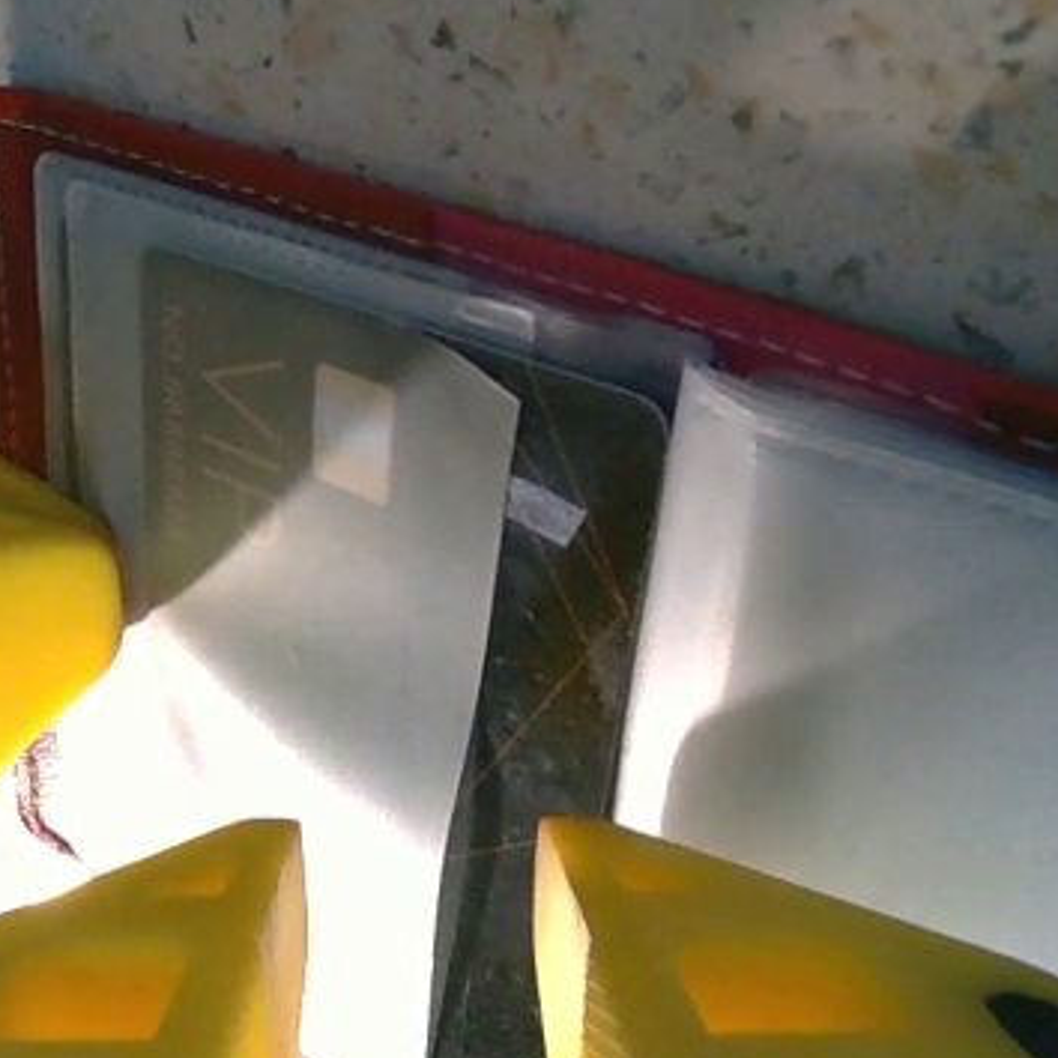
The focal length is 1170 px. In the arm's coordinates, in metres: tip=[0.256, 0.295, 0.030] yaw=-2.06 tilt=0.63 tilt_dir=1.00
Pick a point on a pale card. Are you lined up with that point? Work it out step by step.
Pale card: pixel (342, 614)
Going straight down, the gripper lands at: (514, 780)
Offset right in the image ≈ -0.018 m
Offset up in the image ≈ 0.011 m
Image right, in the arm's axes = (cos(yaw), sin(yaw)) = (cos(-2.06), sin(-2.06)) = (-0.470, -0.883)
Image up, in the arm's axes = (-sin(yaw), cos(yaw)) = (0.883, -0.470)
Move = offset right · image right + offset up · image up = -0.018 · (-0.470, -0.883) + 0.011 · (0.883, -0.470) = (0.018, 0.011) m
Goal = tip + move = (0.256, 0.295) + (0.018, 0.011) = (0.274, 0.306) m
Distance to move = √(0.018² + 0.011²) = 0.021 m
Lined up (within 0.02 m)? 0.021 ≥ 0.02, so no
